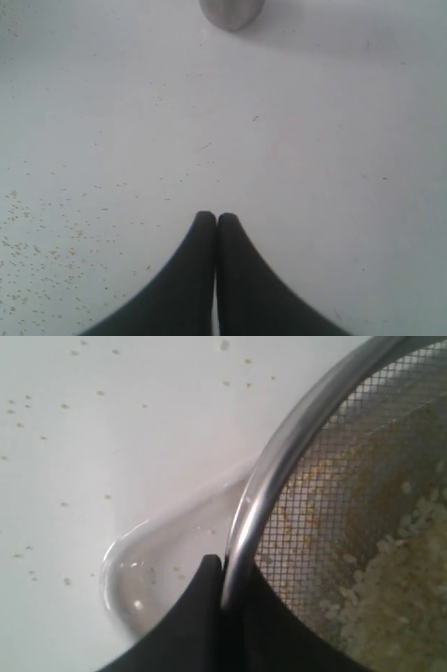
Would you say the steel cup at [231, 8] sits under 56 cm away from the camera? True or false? true
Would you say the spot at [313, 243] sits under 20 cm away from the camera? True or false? false
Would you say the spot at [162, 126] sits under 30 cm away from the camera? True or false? false
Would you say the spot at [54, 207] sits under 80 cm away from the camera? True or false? true
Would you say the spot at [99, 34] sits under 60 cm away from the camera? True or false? true
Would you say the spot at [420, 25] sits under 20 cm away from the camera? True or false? false
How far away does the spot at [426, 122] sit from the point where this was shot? 38.3 cm
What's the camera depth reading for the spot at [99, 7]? 41.4 cm
